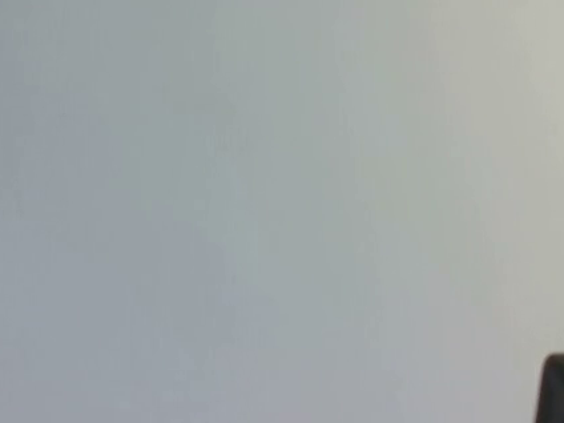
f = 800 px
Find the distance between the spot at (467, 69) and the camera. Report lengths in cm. about 47.8 cm
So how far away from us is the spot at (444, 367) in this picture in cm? about 50.7 cm
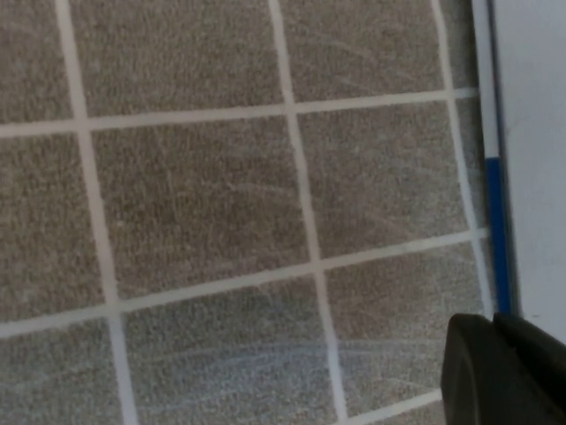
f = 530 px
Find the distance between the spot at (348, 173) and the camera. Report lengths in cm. about 16.0 cm
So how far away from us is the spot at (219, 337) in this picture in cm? about 14.0 cm
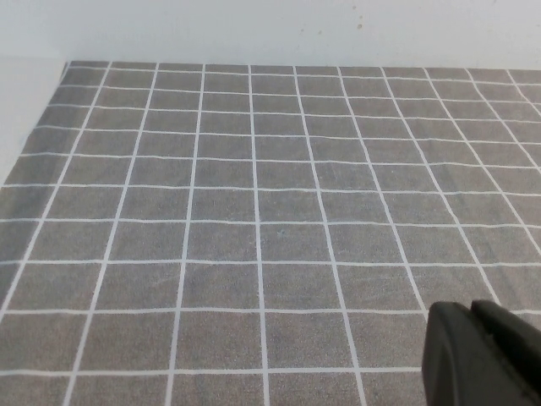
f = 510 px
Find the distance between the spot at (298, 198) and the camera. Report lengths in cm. about 39.8 cm
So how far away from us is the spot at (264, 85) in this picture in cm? about 55.4 cm
